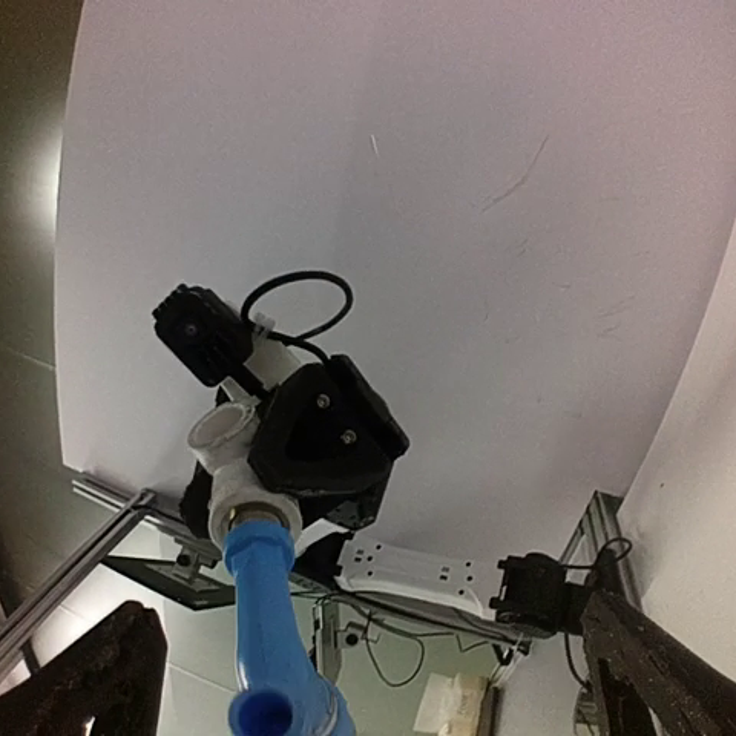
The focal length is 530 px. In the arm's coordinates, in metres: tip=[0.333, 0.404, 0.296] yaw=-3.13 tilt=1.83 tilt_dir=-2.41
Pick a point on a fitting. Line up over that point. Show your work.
Fitting: at (227, 456)
Going straight down, the gripper lands: right of the image
Error right in the image ≈ 0.039 m (measured in the arm's xy plane; from this camera angle, the point appears left of the landing spot)
Error up in the image ≈ 0.111 m
Image right, in the arm's axes = (cos(yaw), sin(yaw)) = (cos(-3.13), sin(-3.13)) = (-1.000, -0.012)
Image up, in the arm's axes = (-sin(yaw), cos(yaw)) = (0.012, -1.000)
Move = error right × image right + error up × image up = 0.039 × (-1.000, -0.012) + 0.111 × (0.012, -1.000) = (-0.038, -0.111) m
Goal = tip + move = (0.333, 0.404) + (-0.038, -0.111) = (0.295, 0.293) m
Length of the move = √((-0.038)² + (-0.111)²) = 0.117 m
Already lined up (within 0.02 m)? 0.117 ≥ 0.02, so no
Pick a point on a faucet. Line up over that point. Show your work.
Faucet: at (262, 615)
Going straight down, the gripper lands: right of the image
Error right in the image ≈ -0.011 m
Error up in the image ≈ 0.053 m
Image right, in the arm's axes = (cos(yaw), sin(yaw)) = (cos(-3.13), sin(-3.13)) = (-1.000, -0.012)
Image up, in the arm's axes = (-sin(yaw), cos(yaw)) = (0.012, -1.000)
Move = error right × image right + error up × image up = -0.011 × (-1.000, -0.012) + 0.053 × (0.012, -1.000) = (0.012, -0.053) m
Goal = tip + move = (0.333, 0.404) + (0.012, -0.053) = (0.345, 0.351) m
Length of the move = √(0.012² + (-0.053)²) = 0.054 m
Already lined up (within 0.02 m)? 0.054 ≥ 0.02, so no
